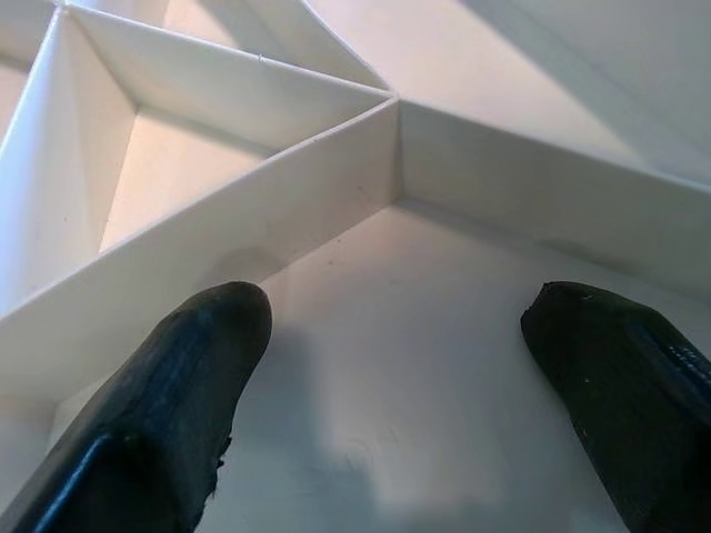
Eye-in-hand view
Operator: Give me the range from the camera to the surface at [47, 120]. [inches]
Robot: Somewhere near 4.7 inches.
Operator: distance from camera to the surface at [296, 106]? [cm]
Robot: The depth is 10.8 centimeters.
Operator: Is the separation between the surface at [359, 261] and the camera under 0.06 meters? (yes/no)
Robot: No
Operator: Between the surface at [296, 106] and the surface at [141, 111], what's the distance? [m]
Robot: Estimated: 0.072 meters.
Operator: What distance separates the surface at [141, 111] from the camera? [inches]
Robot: Roughly 5.9 inches.
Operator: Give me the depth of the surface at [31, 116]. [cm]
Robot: Close to 11.5 centimeters.
